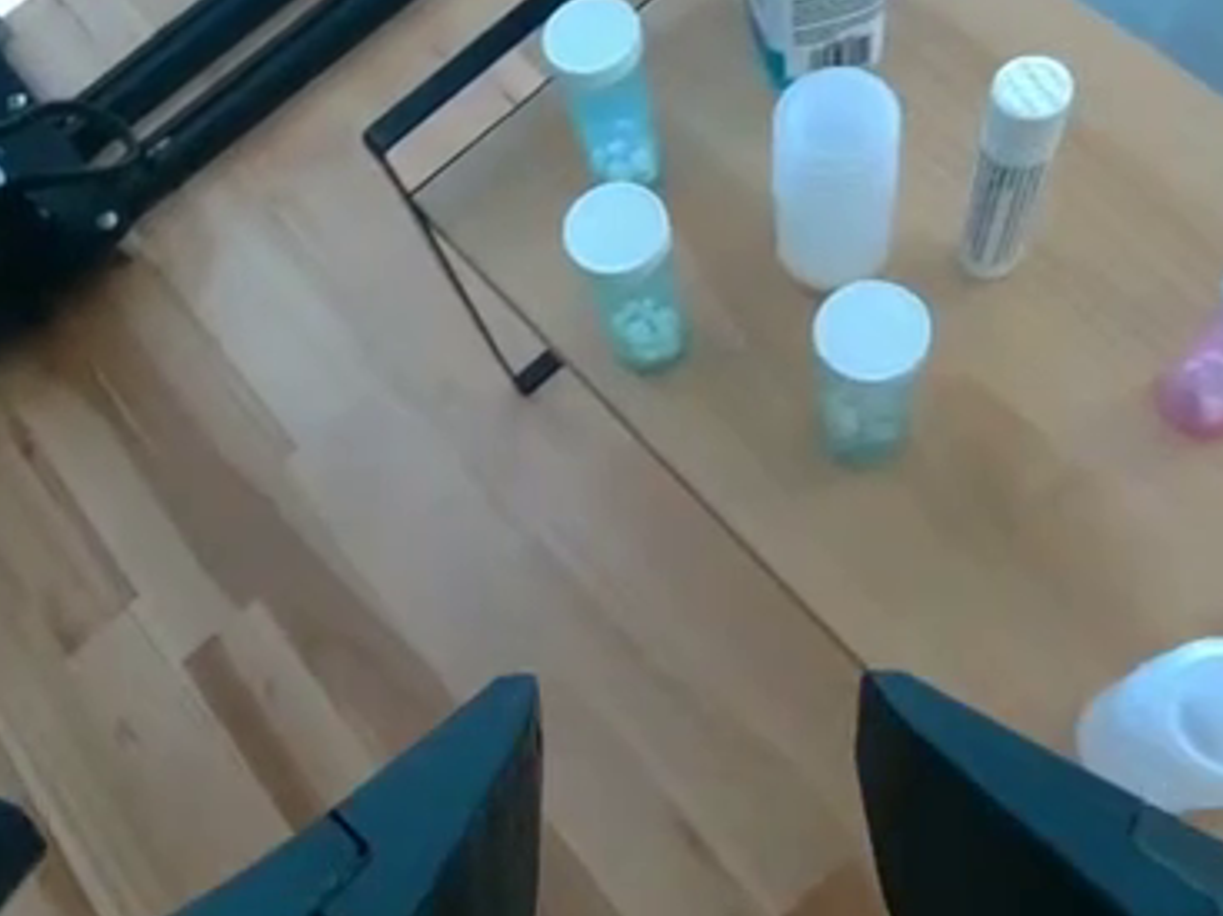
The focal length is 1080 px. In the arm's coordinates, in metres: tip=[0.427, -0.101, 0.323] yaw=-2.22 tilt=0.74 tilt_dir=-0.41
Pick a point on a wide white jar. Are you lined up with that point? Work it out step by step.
Wide white jar: pixel (1211, 731)
Going straight down, the gripper lands at: (823, 871)
Offset right in the picture ≈ 0.084 m
Offset up in the picture ≈ 0.016 m
Picture right, in the arm's axes = (cos(yaw), sin(yaw)) = (cos(-2.22), sin(-2.22)) = (-0.605, -0.797)
Picture up, in the arm's axes = (-sin(yaw), cos(yaw)) = (0.797, -0.605)
Move = offset right × picture right + offset up × picture up = 0.084 × (-0.605, -0.797) + 0.016 × (0.797, -0.605) = (-0.038, -0.077) m
Target = tip + move = (0.427, -0.101) + (-0.038, -0.077) = (0.389, -0.178) m
Length of the move = √((-0.038)² + (-0.077)²) = 0.086 m
Lined up (within 0.02 m)? 0.086 ≥ 0.02, so no
